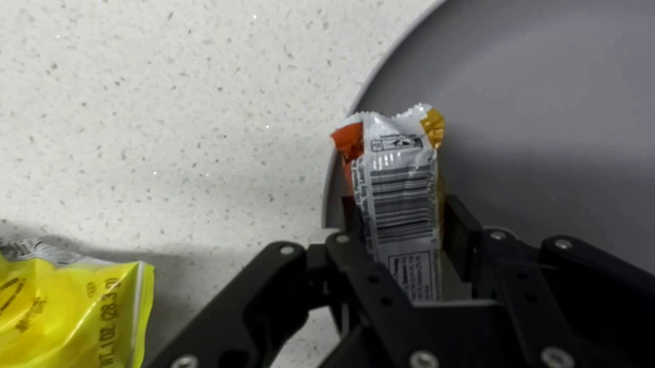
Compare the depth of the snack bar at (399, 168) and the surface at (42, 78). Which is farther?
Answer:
surface at (42, 78)
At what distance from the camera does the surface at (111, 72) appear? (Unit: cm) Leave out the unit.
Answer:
18.5
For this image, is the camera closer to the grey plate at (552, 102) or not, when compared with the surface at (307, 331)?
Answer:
yes
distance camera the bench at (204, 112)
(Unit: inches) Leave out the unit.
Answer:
7.5
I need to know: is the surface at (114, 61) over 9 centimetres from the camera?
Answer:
yes
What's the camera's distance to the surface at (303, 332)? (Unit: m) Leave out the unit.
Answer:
0.231
